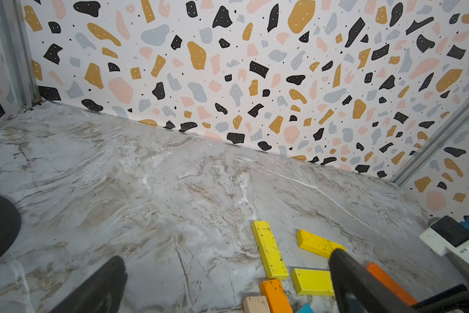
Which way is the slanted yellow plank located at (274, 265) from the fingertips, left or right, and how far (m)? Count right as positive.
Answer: 0.082
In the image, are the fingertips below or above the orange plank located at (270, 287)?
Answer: above
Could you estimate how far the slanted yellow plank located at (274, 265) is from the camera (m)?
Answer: 0.294
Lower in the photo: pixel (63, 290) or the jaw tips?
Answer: pixel (63, 290)
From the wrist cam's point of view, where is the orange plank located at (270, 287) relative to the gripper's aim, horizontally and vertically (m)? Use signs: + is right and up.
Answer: [0.070, -0.186]
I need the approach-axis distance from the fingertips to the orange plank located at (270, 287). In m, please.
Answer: 0.099
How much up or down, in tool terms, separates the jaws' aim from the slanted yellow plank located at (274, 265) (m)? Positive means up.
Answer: -0.186
